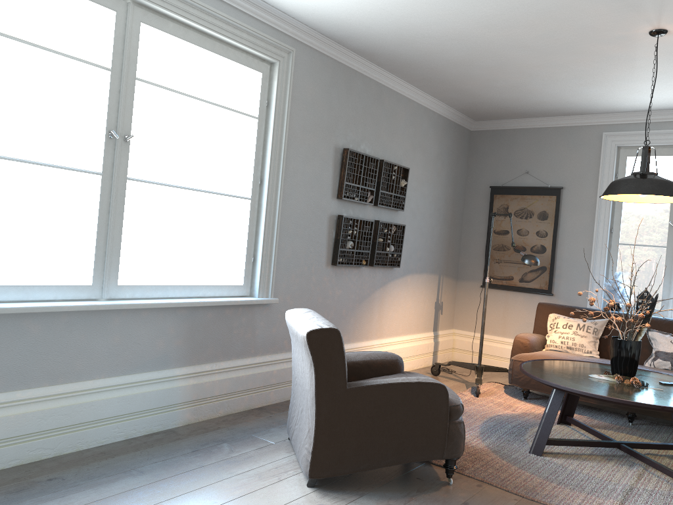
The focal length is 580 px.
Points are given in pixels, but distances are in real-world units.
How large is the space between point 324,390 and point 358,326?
235cm

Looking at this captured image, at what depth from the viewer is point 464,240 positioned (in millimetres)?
6707

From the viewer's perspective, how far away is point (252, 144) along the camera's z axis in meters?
4.18

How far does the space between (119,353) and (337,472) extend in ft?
4.52

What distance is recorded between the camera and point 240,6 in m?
3.74

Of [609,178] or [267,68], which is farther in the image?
[609,178]

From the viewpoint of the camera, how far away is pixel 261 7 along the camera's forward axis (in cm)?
385

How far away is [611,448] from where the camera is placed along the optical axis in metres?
3.88

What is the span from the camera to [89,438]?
309cm

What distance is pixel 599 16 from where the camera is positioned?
11.8ft

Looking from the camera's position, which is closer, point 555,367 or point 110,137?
point 110,137

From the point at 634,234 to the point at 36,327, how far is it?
525cm

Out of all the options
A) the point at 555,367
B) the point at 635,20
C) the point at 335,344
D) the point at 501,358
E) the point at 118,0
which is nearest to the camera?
the point at 335,344

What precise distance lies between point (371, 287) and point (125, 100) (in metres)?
2.79

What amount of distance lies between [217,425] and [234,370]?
40cm

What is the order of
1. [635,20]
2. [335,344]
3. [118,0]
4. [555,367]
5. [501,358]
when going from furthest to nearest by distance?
[501,358]
[555,367]
[635,20]
[118,0]
[335,344]

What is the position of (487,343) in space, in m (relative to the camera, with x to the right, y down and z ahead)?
(1.67, 1.05, 6.46)

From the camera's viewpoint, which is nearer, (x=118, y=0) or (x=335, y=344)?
(x=335, y=344)

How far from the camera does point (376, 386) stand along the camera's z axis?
9.43 feet

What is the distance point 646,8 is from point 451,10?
113 cm

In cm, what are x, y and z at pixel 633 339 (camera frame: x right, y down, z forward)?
(190, 58, 373)

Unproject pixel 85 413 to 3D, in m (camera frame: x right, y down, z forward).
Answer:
(-1.32, 0.86, 3.06)

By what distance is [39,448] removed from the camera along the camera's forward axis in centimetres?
288
